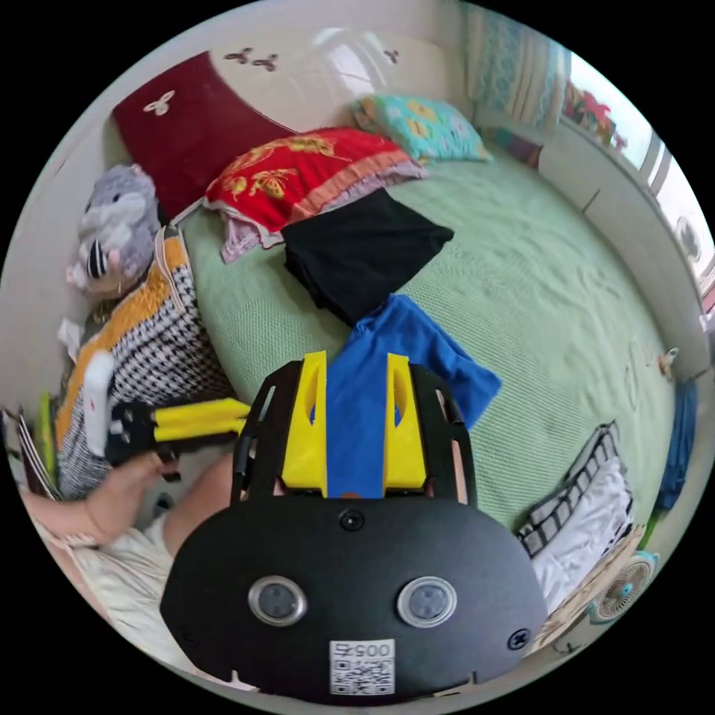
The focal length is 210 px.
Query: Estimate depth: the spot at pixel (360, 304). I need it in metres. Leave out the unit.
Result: 0.319
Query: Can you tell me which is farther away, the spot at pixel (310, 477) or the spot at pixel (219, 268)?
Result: spot at pixel (219, 268)
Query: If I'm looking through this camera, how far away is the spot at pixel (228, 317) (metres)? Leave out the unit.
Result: 0.355
